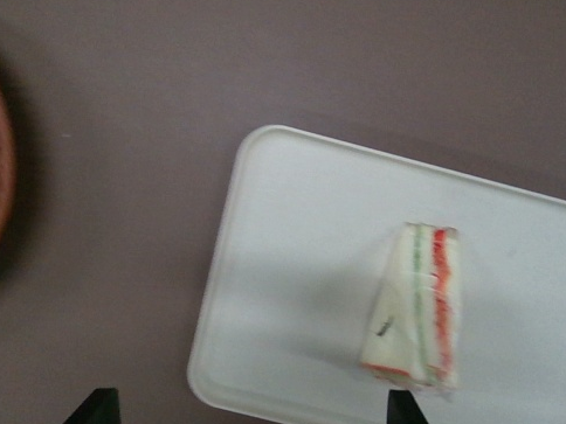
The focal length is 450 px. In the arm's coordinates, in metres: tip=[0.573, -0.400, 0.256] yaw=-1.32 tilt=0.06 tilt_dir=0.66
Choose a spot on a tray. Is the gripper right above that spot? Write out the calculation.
Tray: pixel (299, 233)
Spot straight below the gripper: (282, 275)
Offset right in the image ≈ 0.017 m
Offset up in the image ≈ 0.039 m
Image right, in the arm's axes = (cos(yaw), sin(yaw)) = (cos(-1.32), sin(-1.32)) = (0.248, -0.969)
Image up, in the arm's axes = (-sin(yaw), cos(yaw)) = (0.969, 0.248)
Move = offset right × image right + offset up × image up = 0.017 × (0.248, -0.969) + 0.039 × (0.969, 0.248) = (0.042, -0.007) m
Target = tip + move = (0.573, -0.400) + (0.042, -0.007) = (0.615, -0.407) m
Distance to move = √(0.042² + (-0.007)²) = 0.043 m
Lined up (within 0.02 m)? 0.043 ≥ 0.02, so no
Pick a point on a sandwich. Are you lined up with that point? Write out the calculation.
Sandwich: pixel (418, 310)
Spot straight below the gripper: (282, 275)
Offset right in the image ≈ 0.109 m
Offset up in the image ≈ -0.019 m
Image right, in the arm's axes = (cos(yaw), sin(yaw)) = (cos(-1.32), sin(-1.32)) = (0.248, -0.969)
Image up, in the arm's axes = (-sin(yaw), cos(yaw)) = (0.969, 0.248)
Move = offset right × image right + offset up × image up = 0.109 × (0.248, -0.969) + (-0.019) × (0.969, 0.248) = (0.009, -0.110) m
Target = tip + move = (0.573, -0.400) + (0.009, -0.110) = (0.582, -0.510) m
Distance to move = √(0.009² + (-0.110)²) = 0.110 m
Lined up (within 0.02 m)? 0.110 ≥ 0.02, so no
